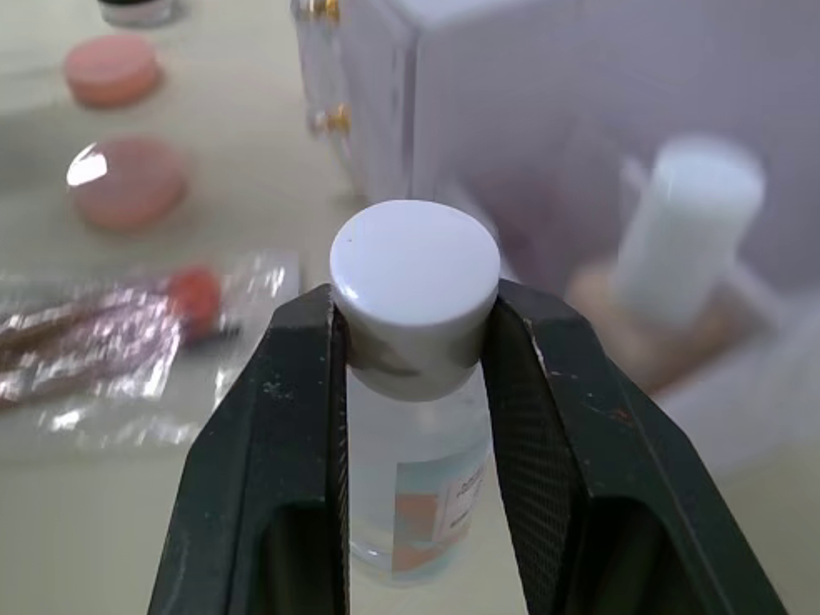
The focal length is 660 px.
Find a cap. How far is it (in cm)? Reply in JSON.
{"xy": [702, 202], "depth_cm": 14.4}
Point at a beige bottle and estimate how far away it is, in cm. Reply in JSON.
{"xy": [660, 314], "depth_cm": 16.5}
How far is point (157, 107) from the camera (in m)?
0.39
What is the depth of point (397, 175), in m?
0.24
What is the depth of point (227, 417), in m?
0.07
